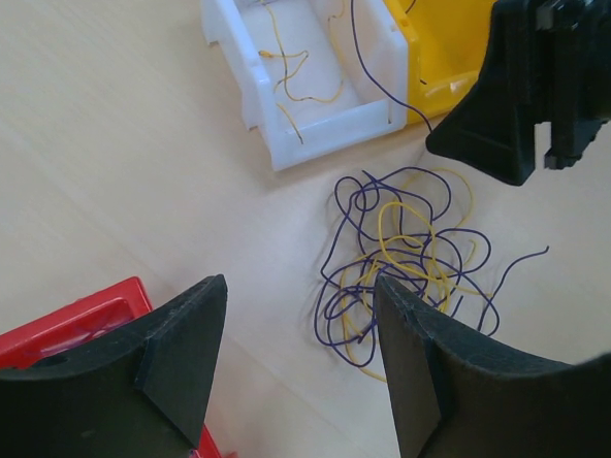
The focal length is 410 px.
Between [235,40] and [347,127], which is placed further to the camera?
[347,127]

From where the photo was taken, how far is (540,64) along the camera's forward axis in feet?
0.625

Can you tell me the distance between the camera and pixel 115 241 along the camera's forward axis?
0.296m

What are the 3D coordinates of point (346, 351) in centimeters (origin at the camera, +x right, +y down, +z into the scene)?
(3.1, 9.2, 30.0)

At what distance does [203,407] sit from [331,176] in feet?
0.817

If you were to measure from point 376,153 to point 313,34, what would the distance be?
0.131 metres

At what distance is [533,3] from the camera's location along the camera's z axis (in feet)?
0.568

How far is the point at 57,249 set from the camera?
0.288m

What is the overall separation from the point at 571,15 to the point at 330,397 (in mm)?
261

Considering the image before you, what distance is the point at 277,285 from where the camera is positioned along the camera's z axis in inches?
12.04

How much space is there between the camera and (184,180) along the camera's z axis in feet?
1.046

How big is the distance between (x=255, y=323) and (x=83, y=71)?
24.6cm

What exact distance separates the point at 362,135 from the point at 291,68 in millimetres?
100

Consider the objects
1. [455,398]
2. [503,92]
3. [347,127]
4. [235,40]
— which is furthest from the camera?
[347,127]

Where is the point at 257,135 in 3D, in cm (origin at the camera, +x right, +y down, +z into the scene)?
(-4.0, -7.8, 34.1)

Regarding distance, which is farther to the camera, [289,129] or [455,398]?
[289,129]

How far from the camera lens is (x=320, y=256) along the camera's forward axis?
12.54 inches

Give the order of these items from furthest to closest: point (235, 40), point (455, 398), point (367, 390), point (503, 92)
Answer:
point (367, 390) → point (235, 40) → point (503, 92) → point (455, 398)

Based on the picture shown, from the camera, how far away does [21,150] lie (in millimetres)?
304

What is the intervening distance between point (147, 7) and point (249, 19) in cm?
8.9

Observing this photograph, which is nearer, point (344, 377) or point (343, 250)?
point (344, 377)

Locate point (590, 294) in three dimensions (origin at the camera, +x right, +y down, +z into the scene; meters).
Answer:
(0.256, 0.059, 0.350)

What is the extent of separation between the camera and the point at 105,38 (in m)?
0.344
